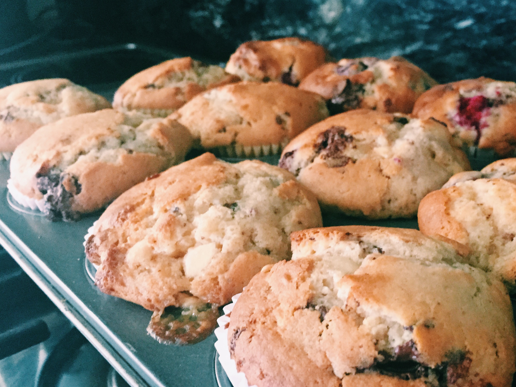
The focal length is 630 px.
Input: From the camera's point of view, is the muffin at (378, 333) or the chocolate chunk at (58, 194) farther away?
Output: Farther: the chocolate chunk
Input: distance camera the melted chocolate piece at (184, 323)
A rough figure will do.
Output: 199 mm or so.
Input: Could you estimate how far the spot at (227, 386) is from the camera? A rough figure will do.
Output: The spot at (227, 386) sits about 177 mm away.
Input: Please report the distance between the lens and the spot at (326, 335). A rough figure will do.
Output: Around 164 mm.
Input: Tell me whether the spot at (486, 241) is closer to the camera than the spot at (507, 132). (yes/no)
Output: Yes
